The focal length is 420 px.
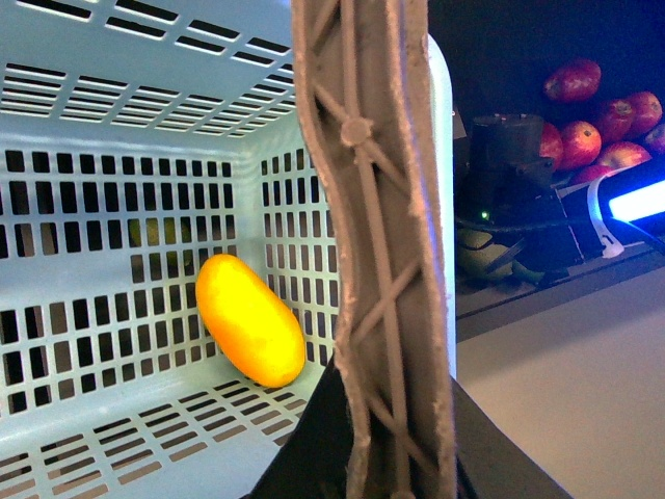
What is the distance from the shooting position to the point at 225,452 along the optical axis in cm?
25.0

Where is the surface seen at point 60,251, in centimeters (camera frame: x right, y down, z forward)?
(-18.4, -0.3, 27.9)

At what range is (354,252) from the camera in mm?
74

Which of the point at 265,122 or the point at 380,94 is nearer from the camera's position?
the point at 380,94

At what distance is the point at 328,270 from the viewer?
30.1cm

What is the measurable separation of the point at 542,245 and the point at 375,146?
364 mm

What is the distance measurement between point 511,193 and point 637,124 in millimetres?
421

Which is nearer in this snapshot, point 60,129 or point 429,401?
point 429,401

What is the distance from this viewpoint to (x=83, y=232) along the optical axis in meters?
0.29

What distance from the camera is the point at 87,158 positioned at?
0.935 ft

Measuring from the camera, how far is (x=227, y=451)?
25.1cm

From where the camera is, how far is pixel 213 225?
1.126 ft

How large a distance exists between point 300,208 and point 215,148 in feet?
0.29

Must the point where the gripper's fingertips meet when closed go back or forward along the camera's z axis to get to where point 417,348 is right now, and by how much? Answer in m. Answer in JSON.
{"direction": "back", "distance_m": 0.035}

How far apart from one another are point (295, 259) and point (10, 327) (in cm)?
19.4

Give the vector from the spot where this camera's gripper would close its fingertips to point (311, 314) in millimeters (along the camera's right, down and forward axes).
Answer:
(-27, 28, 219)

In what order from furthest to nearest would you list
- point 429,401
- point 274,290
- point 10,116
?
point 274,290
point 10,116
point 429,401

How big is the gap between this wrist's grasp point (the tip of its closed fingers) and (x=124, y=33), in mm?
163

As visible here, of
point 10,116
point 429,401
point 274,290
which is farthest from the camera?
point 274,290

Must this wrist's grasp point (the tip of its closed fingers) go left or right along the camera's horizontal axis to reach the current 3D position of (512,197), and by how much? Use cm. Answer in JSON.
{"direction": "right", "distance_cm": 15.5}

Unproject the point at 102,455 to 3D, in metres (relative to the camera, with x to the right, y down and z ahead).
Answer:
(-0.141, 0.123, 0.251)

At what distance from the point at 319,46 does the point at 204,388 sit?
308 mm

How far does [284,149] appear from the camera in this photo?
32.2cm

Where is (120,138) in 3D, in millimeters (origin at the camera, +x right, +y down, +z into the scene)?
(-150, -82, 291)

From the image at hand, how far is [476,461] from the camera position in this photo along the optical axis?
0.06 meters

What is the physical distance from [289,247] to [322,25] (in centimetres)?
26.3

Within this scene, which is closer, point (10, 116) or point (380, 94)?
point (380, 94)
